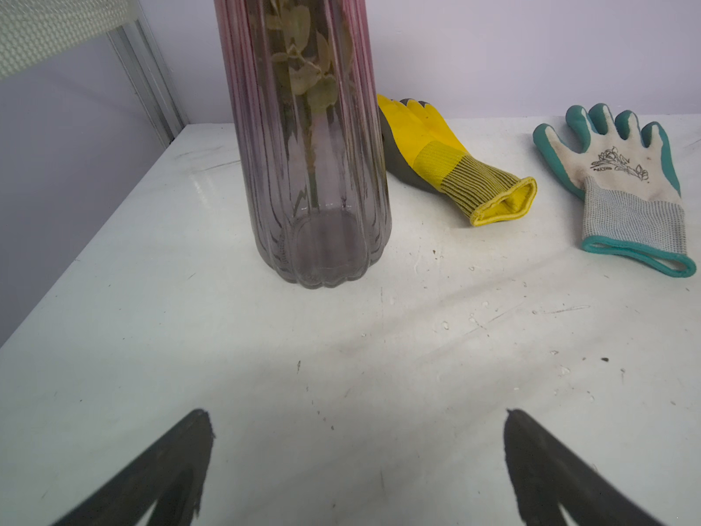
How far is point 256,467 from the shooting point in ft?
0.504

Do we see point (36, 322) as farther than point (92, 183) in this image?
No

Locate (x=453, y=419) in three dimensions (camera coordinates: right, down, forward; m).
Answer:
(0.056, 0.079, 0.159)

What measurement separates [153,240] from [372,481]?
0.250 m

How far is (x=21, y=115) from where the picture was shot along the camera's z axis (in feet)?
0.843

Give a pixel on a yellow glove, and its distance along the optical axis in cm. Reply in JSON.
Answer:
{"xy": [457, 164], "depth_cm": 25.1}

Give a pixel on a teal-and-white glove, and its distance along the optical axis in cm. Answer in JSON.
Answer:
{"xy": [621, 187], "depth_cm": 24.6}

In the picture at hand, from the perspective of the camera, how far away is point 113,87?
341 mm

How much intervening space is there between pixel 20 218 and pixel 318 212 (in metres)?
0.269

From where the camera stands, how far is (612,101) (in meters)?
0.366

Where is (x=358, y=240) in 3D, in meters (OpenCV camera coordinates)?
(0.006, -0.015, 0.206)

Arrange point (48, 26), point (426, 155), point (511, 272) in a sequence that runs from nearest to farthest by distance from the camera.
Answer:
point (48, 26), point (511, 272), point (426, 155)

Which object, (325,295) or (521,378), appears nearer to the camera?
(521,378)

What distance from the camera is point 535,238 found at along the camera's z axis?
23.6 centimetres

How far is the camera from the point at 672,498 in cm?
13.1

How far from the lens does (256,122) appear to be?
0.141m

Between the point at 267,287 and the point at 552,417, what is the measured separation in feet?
0.637

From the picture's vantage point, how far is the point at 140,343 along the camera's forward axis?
20.3 centimetres

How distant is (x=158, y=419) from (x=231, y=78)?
0.174 meters
